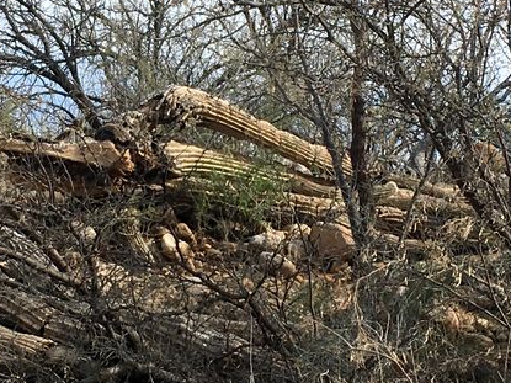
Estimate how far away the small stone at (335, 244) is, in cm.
739.1
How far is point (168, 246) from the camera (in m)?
7.539
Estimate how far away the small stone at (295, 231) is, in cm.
782.4
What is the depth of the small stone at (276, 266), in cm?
687.9
